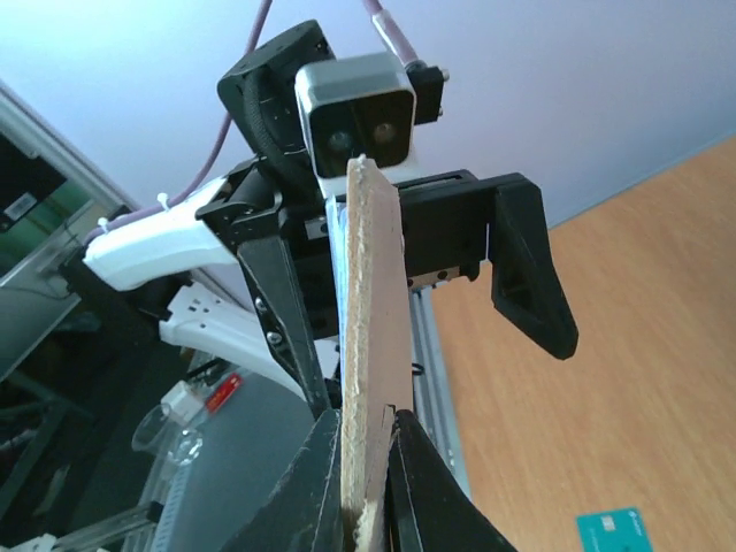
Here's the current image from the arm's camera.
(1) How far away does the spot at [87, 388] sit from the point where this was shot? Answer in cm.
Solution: Roughly 352.5cm.
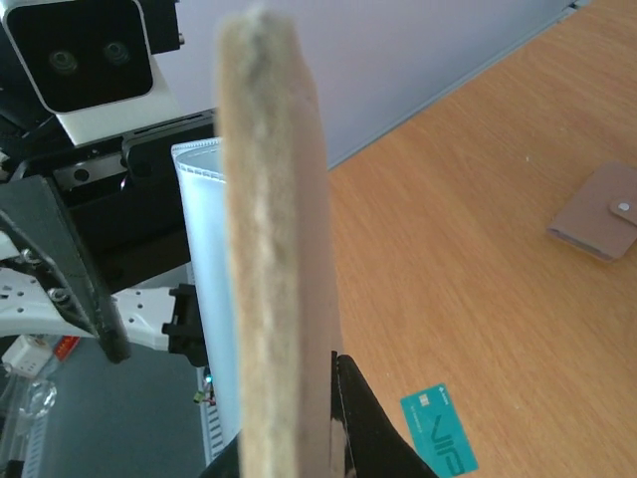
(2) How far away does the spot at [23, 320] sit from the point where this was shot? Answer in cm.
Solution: Roughly 39.6cm.
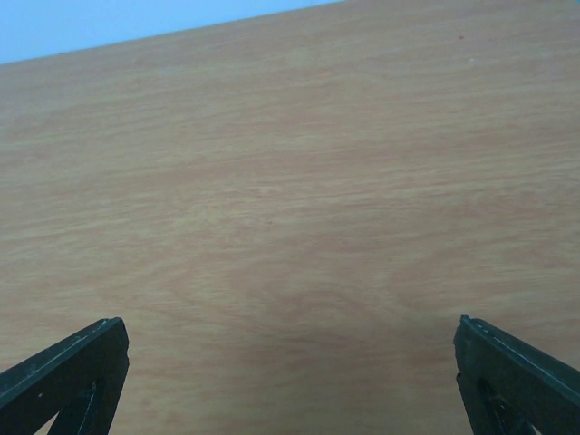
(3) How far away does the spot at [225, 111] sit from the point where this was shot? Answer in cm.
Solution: Roughly 28.5cm.
